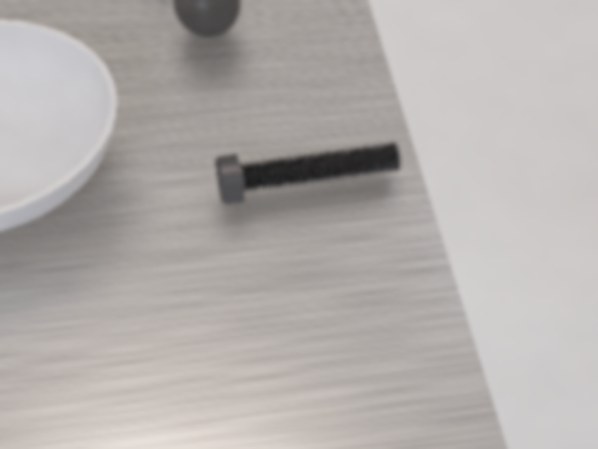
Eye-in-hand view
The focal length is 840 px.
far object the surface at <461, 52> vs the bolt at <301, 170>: The surface at <461, 52>
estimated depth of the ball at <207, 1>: 48.5 centimeters
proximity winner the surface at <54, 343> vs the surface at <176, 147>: The surface at <54, 343>
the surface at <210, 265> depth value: 40.9 centimeters
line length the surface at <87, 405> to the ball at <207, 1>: 24.1 centimeters
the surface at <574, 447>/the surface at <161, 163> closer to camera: The surface at <574, 447>
